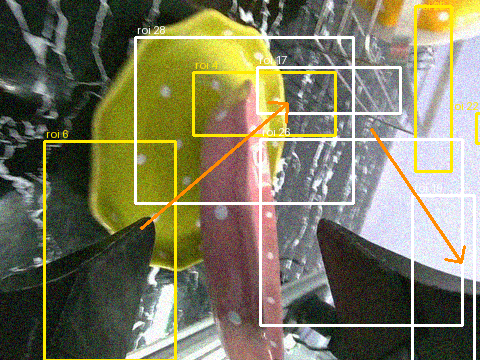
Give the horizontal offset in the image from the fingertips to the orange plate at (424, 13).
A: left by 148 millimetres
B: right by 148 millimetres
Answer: B
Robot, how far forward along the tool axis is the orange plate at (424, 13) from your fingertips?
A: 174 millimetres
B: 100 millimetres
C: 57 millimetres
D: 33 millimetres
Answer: A
